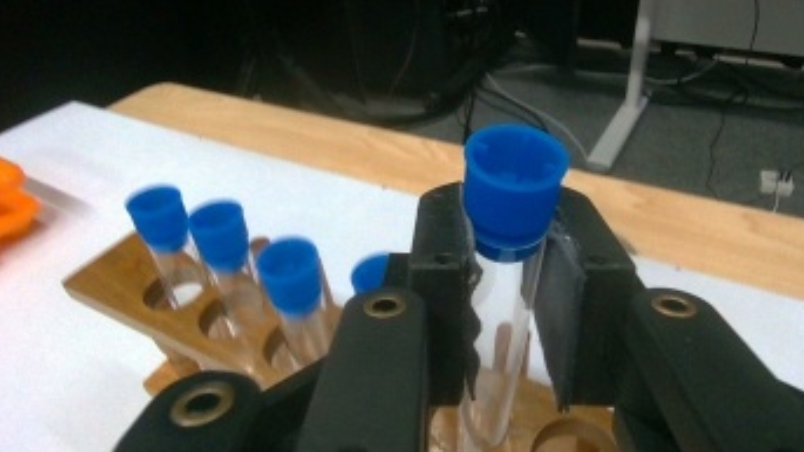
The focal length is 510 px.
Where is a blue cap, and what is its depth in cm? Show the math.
Position in the image: (514, 155)
Endpoints: (516, 127), (516, 258)
Size in pixels = 258 − 127 = 131 px
Physical size ≈ 1.9 cm
Distance = focal length × physical size / size in pixels = 510 × 1.9 / 131 = 7.4 cm
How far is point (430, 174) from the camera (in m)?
0.41
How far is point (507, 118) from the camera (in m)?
1.70
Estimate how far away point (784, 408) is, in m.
0.05
